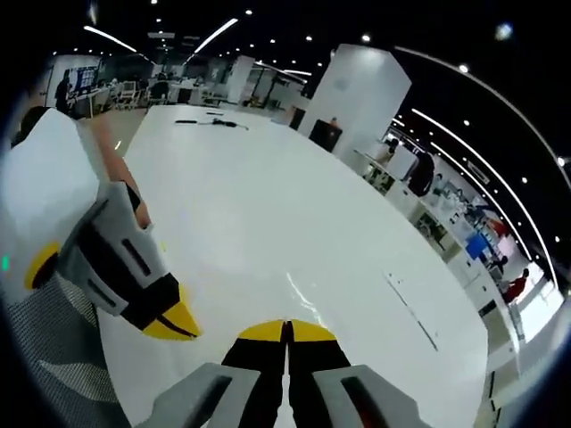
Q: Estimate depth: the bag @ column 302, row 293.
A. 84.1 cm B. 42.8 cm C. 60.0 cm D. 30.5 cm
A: D. 30.5 cm
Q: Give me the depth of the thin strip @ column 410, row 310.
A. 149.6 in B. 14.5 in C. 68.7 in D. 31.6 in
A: B. 14.5 in
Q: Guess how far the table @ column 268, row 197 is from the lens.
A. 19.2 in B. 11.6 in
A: A. 19.2 in
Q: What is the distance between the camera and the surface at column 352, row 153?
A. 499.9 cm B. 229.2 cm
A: B. 229.2 cm
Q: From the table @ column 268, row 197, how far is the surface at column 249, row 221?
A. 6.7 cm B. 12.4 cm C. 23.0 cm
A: B. 12.4 cm
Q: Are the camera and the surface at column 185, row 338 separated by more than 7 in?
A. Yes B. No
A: B. No
